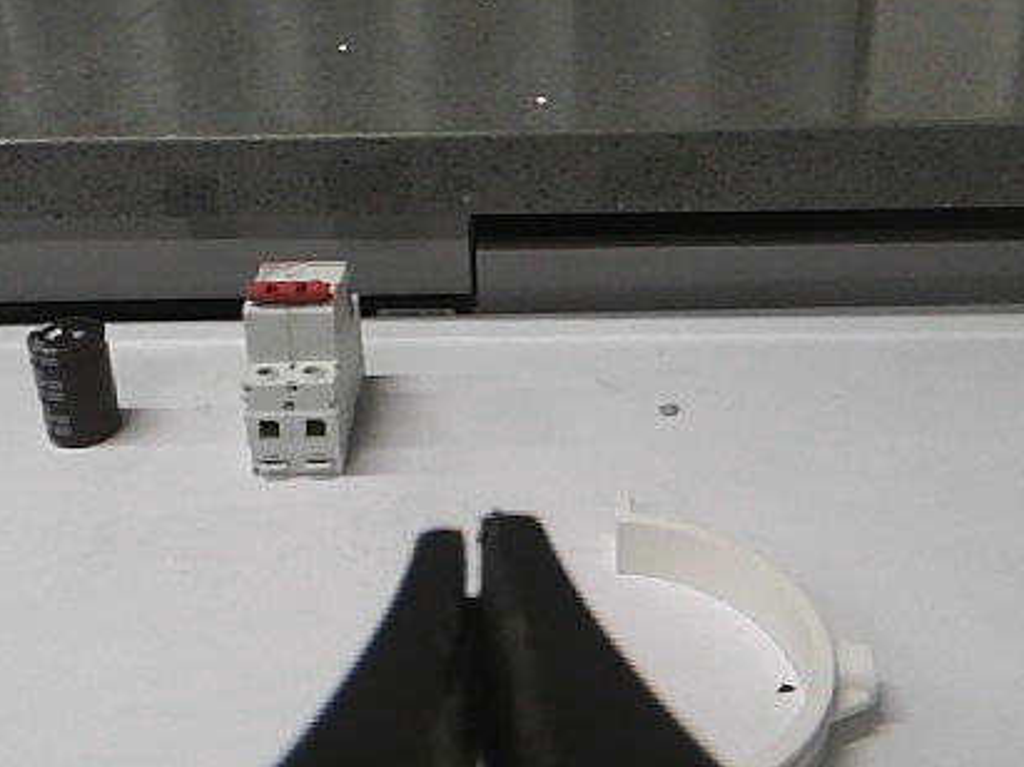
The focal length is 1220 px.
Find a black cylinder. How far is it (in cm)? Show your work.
Position in the image: (68, 349)
Opposite edges: (62, 319), (87, 444)
Size in pixels = √((87 − 62)² + (444 − 319)²) = 127 px
Real size ≈ 5.2 cm
Depth = focal length × real size / size in pixels = 1220 × 5.2 / 127 = 50.0 cm
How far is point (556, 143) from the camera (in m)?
0.55
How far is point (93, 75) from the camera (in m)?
0.66
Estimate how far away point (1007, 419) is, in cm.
49.8
